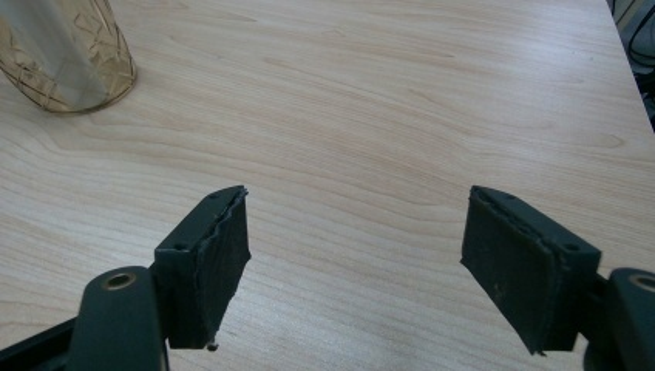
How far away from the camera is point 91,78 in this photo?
0.215m

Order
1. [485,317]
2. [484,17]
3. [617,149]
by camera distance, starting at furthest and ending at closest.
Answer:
[484,17], [617,149], [485,317]

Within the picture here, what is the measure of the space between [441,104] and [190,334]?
0.709 ft

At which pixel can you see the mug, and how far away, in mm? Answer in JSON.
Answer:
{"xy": [65, 53], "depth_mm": 199}

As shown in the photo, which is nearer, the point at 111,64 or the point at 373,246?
the point at 373,246

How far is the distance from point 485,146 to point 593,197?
6.4cm

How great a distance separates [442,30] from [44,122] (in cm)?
31.5

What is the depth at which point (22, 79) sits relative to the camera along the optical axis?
206mm

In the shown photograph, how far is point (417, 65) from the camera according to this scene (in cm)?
26.4

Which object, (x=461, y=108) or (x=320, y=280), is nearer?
(x=320, y=280)

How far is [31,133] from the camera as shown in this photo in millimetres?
213

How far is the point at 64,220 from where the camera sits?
174 mm

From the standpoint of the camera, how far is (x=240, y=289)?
0.503 ft

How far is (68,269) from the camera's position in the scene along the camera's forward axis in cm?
15.8

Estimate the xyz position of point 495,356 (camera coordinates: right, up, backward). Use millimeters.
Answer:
(69, -71, -138)

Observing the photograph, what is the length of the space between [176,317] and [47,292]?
0.127m

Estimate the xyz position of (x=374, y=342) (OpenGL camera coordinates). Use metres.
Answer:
(0.020, -0.066, -0.140)

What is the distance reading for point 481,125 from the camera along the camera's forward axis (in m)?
0.222
